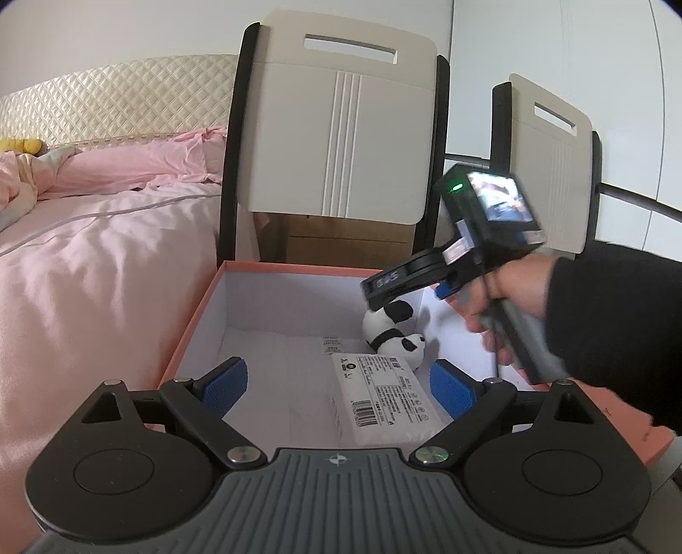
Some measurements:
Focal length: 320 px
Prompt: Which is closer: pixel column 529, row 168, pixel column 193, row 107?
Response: pixel column 529, row 168

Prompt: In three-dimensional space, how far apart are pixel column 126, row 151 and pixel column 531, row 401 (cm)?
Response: around 101.1cm

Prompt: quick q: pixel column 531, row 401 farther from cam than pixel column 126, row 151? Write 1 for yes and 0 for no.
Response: 0

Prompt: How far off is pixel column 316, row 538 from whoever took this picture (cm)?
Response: around 3.9cm

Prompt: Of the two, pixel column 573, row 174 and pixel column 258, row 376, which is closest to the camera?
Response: pixel column 258, row 376

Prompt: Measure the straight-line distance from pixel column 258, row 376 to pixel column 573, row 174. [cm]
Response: around 71.3cm

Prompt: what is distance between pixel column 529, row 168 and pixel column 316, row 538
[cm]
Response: around 63.8cm

